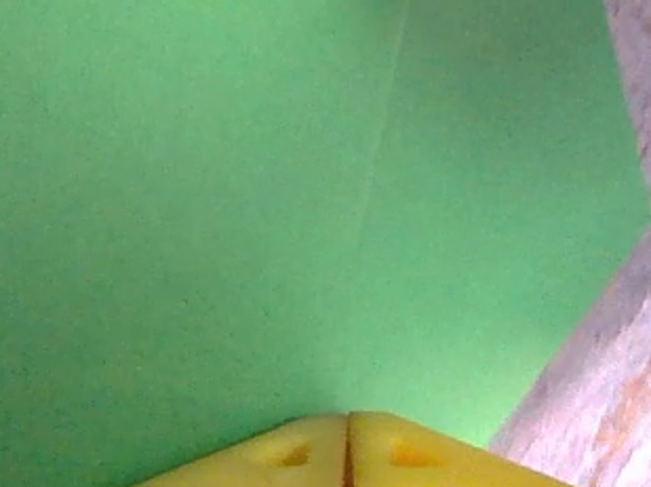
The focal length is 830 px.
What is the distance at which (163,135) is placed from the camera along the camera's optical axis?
0.071 m

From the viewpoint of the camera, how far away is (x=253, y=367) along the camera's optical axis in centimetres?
8.6

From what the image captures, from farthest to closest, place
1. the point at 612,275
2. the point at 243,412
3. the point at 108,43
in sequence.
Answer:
the point at 612,275, the point at 243,412, the point at 108,43

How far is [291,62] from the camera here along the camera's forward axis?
7.8 centimetres

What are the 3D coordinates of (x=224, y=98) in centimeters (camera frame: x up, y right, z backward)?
(1.3, -0.9, -7.4)

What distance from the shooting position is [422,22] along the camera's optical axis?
0.288ft

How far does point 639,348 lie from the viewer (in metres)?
0.146

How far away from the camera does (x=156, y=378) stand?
78 mm

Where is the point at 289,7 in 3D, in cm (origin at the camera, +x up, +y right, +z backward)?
(2.2, -0.3, -7.5)

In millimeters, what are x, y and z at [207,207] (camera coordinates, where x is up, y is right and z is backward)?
(3, -11, -76)

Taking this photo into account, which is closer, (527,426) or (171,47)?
(171,47)

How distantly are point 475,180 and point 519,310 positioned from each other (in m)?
0.023

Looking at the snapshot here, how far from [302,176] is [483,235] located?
0.032m

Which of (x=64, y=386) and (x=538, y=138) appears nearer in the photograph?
(x=64, y=386)

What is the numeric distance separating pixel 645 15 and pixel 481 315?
2.02 inches

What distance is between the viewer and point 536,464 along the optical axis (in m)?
0.132

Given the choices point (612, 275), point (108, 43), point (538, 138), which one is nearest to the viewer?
point (108, 43)

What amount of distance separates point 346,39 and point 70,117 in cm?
3.0

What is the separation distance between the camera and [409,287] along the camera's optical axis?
0.098 m

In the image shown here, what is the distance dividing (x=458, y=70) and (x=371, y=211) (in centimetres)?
2.0

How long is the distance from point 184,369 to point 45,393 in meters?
0.013

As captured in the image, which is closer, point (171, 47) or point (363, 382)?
point (171, 47)

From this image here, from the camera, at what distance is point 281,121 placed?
0.259 feet
